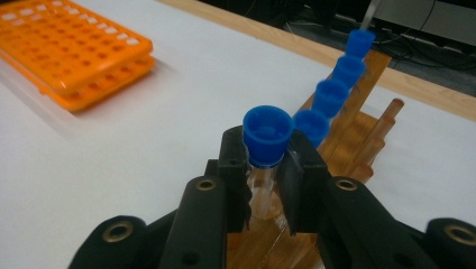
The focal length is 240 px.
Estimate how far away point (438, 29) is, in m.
1.29
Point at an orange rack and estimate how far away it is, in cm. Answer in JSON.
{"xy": [81, 56], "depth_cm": 27.5}
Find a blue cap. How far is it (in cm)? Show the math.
Pixel: (268, 126)
Edge pixels: (268, 105), (268, 166)
Size in pixels = 166 - 105 = 61 px
Actual size ~ 2.2 cm
Distance = focal length * actual size / size in pixels = 240 * 2.2 / 61 = 8.7 cm
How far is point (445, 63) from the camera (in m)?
1.57
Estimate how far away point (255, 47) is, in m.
0.40
